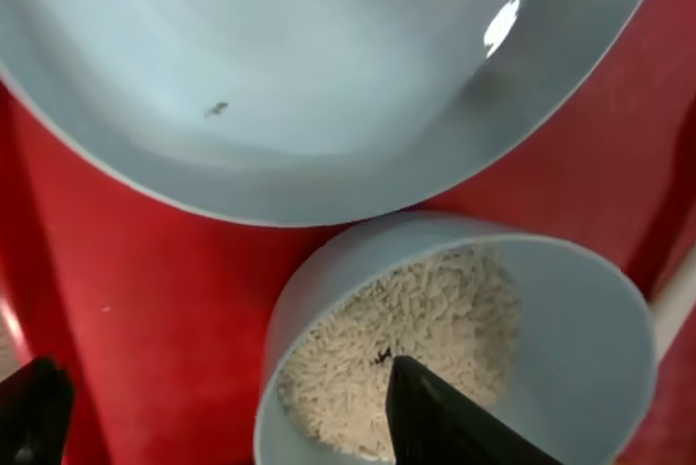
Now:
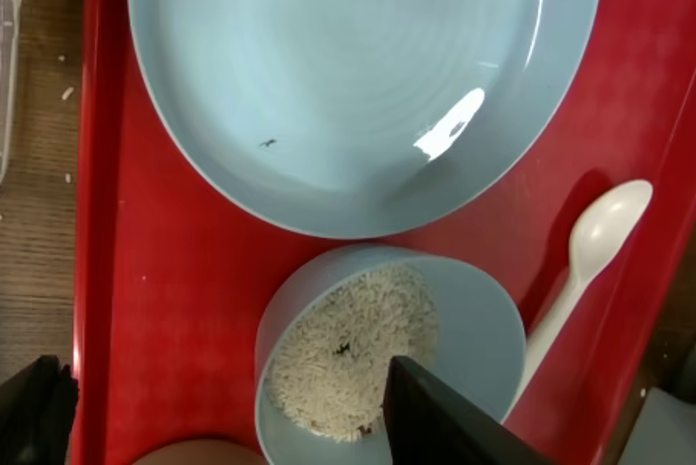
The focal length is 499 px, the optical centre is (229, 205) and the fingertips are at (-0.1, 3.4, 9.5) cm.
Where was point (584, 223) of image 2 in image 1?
out of view
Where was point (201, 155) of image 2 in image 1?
[120, 148]
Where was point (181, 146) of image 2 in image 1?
[83, 149]
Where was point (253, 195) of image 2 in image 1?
[207, 189]
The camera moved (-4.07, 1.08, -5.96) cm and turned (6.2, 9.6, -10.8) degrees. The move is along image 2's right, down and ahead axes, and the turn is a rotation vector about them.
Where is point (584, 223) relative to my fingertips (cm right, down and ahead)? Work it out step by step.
In image 1: out of view, so can't triangulate
Depth ≈ 24.4 cm
Right of the camera ≈ 17.6 cm
Down from the camera ≈ 0.9 cm
Offset = (right, down, depth) − fingertips = (17.6, 0.9, 24.4) − (-0.1, 3.4, 9.5) = (17.7, -2.5, 14.9) cm
Between the fingers? no
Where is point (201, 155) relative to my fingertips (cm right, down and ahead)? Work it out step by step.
In image 1: (120, 148)
Lens distortion: small
With the camera's turn undone = (120, 148) rotated by (-6.2, -9.6, 10.8) degrees = (38, 172)
Disparity in x = 38 − 201 = -163 px
Pixels from centre = 38 − 229 = -191 px
Depth = (focal length × move right − pixels from centre × move ahead) ÷ disparity = (499 × (-4.07) − (-191) × (-5.96)) ÷ (-163) = (-2030.93 − 1138.36) ÷ (-163) = -3169.29 ÷ (-163) = 19.4 cm
Right of the camera = (x − centre x) × depth ÷ focal length = (201 − 229) × 19.4 ÷ 499 = -1.1 cm
Down from the camera = (y − centre y) × depth ÷ focal length = (155 − 205) × 19.4 ÷ 499 = -1.9 cm
Offset = (right, down, depth) − fingertips = (-1.1, -1.9, 19.4) − (-0.1, 3.4, 9.5) = (-1.0, -5.3, 9.9) cm
Between the fingers? no
